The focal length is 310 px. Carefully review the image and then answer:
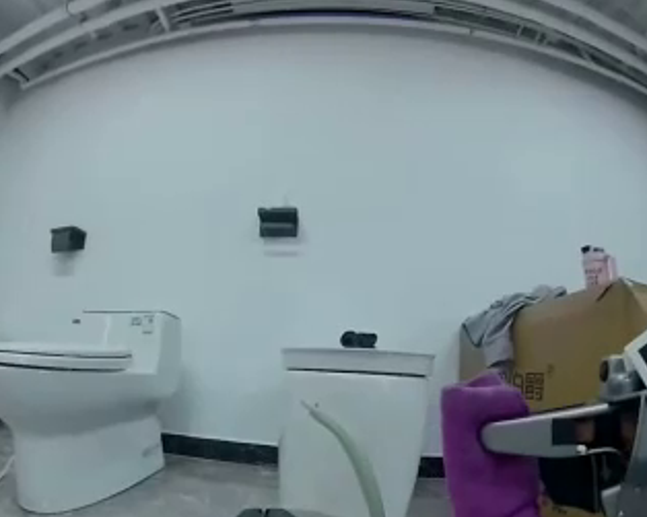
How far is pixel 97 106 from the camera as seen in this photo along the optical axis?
1.75 m

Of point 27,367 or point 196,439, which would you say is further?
point 196,439

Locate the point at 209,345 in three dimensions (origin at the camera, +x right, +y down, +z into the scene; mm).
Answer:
(-496, 362, 1253)

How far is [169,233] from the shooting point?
1.43 meters

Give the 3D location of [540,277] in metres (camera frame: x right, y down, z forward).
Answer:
(1.044, 0.032, 1.424)

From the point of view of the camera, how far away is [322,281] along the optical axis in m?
1.37

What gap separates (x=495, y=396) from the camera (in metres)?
0.23

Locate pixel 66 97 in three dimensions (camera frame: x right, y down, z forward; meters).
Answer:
(-1.714, -1.305, 1.805)

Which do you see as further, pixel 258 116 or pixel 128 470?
pixel 258 116

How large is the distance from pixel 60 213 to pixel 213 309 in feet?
3.81

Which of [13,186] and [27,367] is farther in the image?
[13,186]

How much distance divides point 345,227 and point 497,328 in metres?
0.76

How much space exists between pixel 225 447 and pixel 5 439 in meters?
1.12

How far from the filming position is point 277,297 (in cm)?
133.5

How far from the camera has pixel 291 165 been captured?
61.14 inches

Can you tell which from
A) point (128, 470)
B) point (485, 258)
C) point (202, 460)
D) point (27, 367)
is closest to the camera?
point (27, 367)

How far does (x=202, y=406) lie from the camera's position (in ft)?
3.80

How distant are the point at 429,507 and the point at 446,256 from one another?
3.381 feet

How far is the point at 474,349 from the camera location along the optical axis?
1130 mm

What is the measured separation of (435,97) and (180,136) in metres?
1.38

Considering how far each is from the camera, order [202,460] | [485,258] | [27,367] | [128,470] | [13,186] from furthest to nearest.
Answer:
[13,186] → [485,258] → [202,460] → [128,470] → [27,367]

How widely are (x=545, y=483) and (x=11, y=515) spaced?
3.446ft

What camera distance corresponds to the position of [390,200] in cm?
150.5
